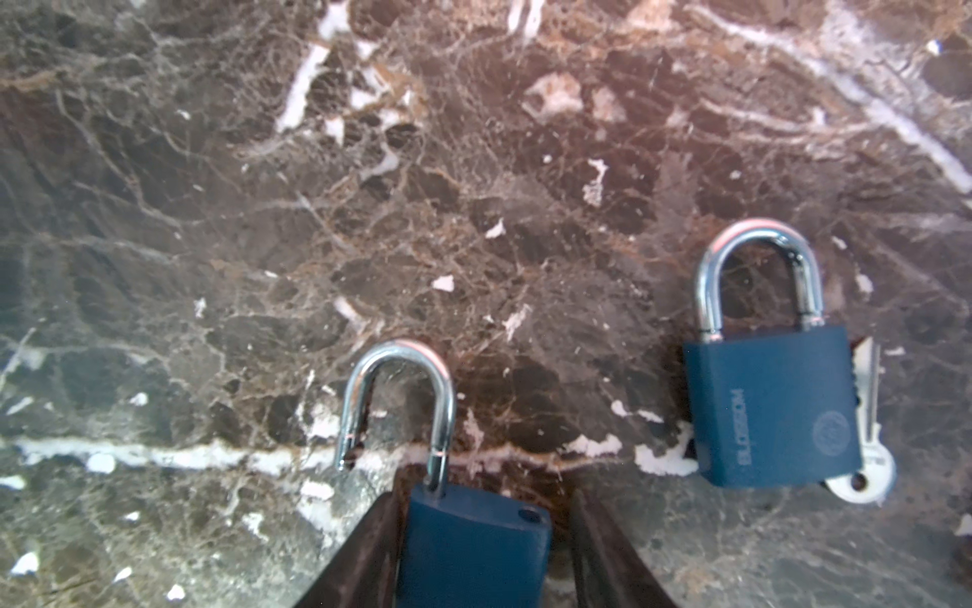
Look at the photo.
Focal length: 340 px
The range from the camera to the open blue padlock located at column 474, row 547 is 82 millimeters.
The lateral offset of the open blue padlock located at column 474, row 547 from the gripper fingertips is 1 millimeter to the left.
